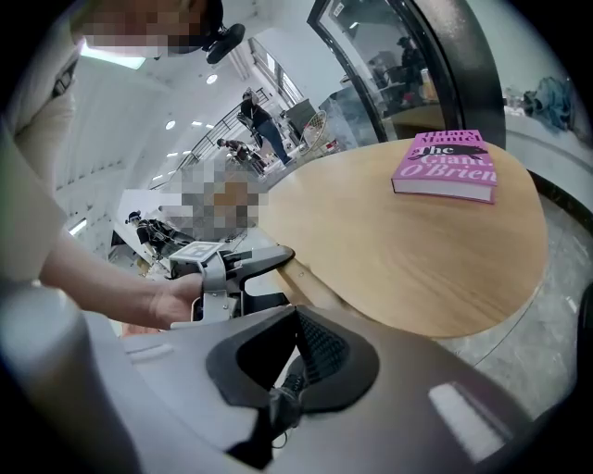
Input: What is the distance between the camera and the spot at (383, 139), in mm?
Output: Roughly 491 mm.
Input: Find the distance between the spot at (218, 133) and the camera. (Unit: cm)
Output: Roughly 520.6 cm.
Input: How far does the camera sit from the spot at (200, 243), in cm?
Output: 21.7 cm, roughly.
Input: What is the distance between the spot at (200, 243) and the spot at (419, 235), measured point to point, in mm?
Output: It's about 329 mm.
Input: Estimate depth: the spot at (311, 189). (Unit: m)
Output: Somewhere near 0.451 m.
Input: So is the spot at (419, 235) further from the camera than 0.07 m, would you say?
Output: Yes
